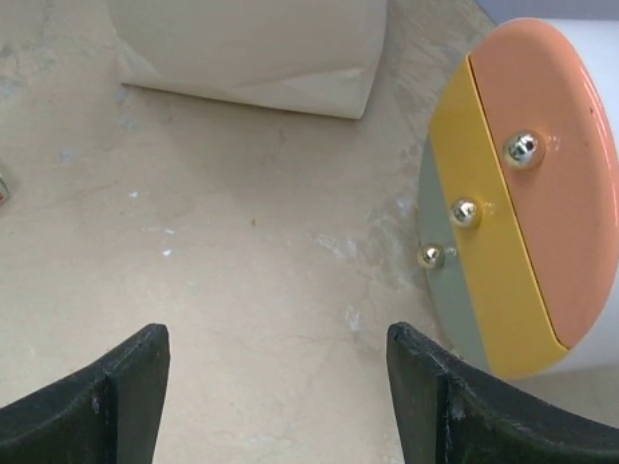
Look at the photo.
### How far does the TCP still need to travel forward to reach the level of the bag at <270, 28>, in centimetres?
36.9 centimetres more.

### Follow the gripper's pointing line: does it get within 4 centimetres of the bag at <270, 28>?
Nope

